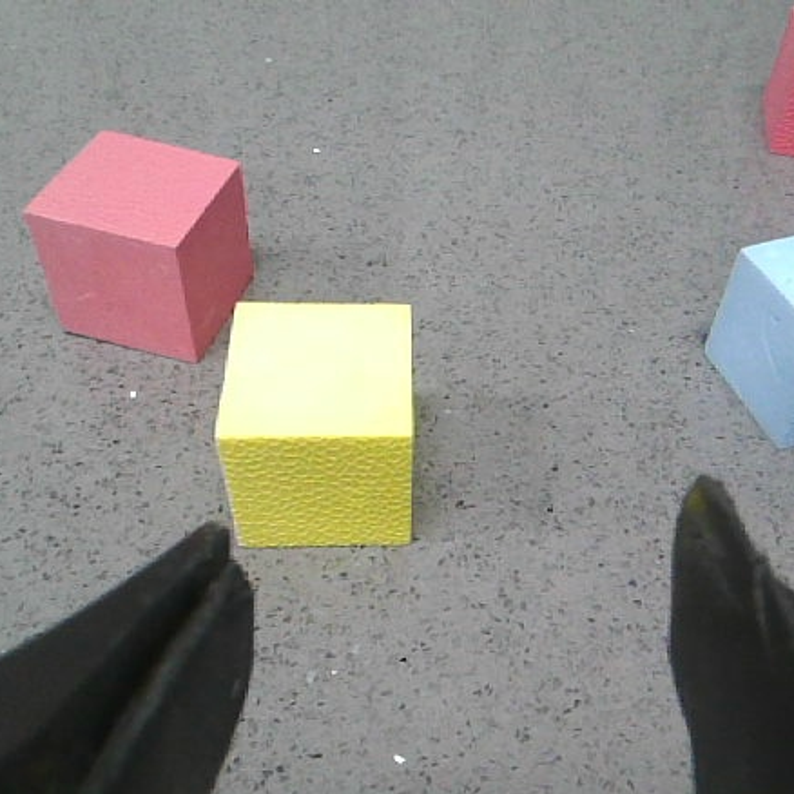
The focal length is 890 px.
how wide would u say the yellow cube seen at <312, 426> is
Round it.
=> 2 in.
